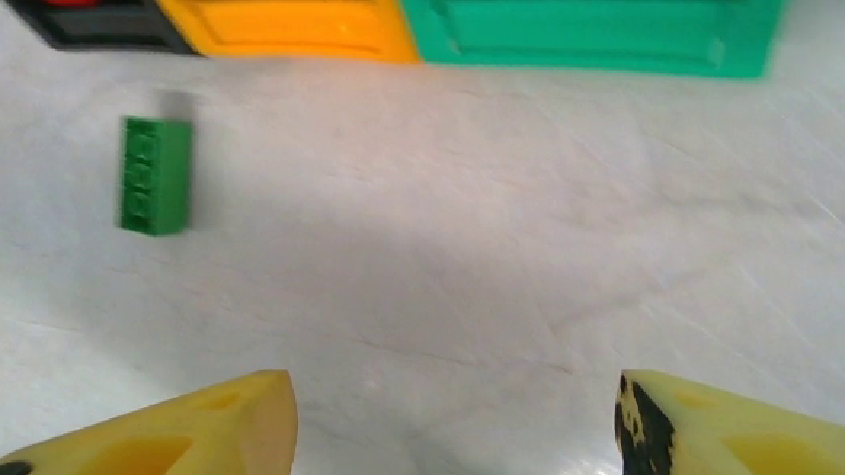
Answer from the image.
Is the breadth of the smaller green brick seen at [156, 145] smaller than 2 cm?
=> nope
Of the green bin and the smaller green brick seen at [156, 145], which one is farther from the camera?
=> smaller green brick
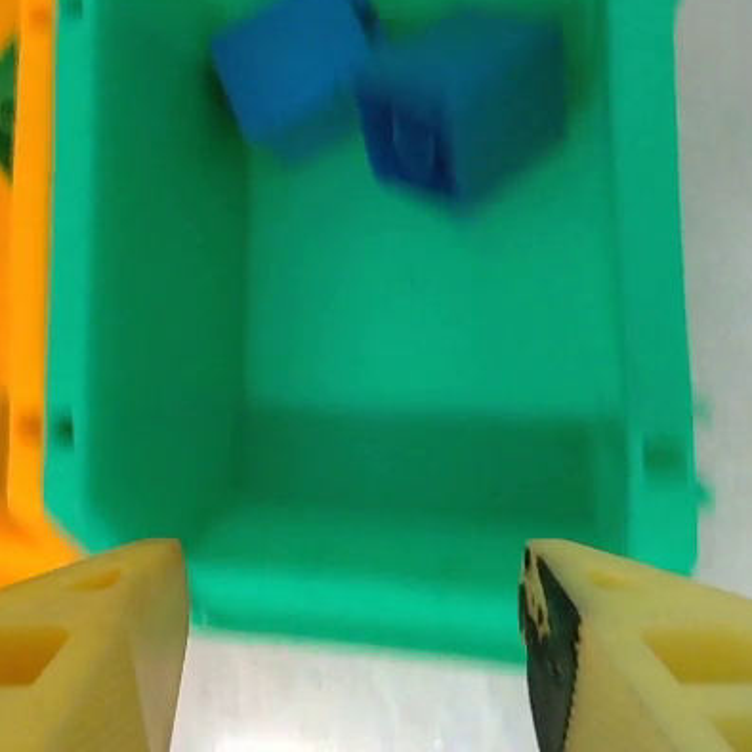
Is the breadth of the blue lego seen at [460, 102] smaller than 3 cm?
=> nope
Of the blue lego seen at [460, 102] and the green bin, which one is farther from the camera?
=> green bin
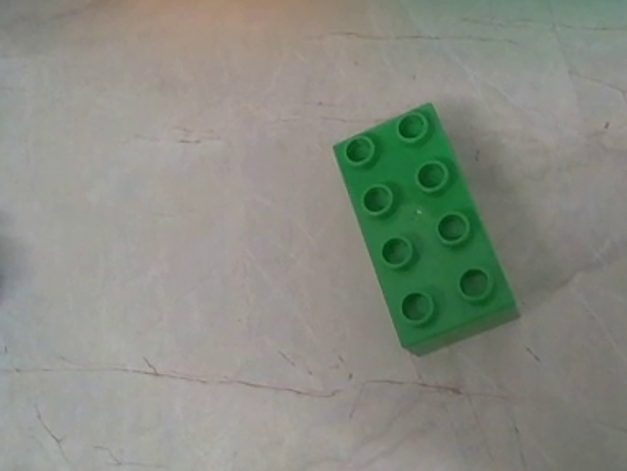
Is the breadth of the green lego seen at [443, 283] smaller than 2 cm?
=> nope
